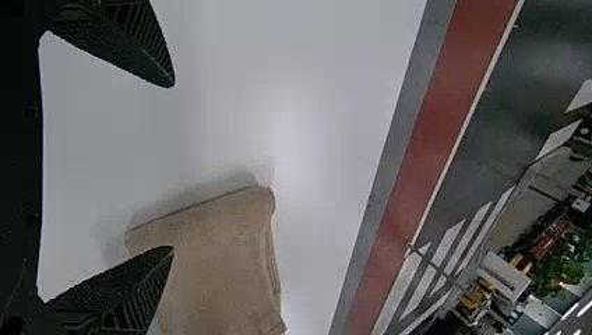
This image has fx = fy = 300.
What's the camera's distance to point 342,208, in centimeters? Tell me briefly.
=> Point 342,208 appears at a camera distance of 55.8 centimeters.
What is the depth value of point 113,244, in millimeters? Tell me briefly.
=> Point 113,244 has a depth from the camera of 318 millimeters.
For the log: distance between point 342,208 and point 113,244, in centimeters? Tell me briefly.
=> Measured point to point, point 342,208 and point 113,244 are 36.9 centimeters apart.
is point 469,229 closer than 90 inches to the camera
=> Nope
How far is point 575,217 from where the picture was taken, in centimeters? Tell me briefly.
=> Relative to the camera, point 575,217 sits at a depth of 891.8 centimeters.
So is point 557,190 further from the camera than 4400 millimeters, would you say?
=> Yep
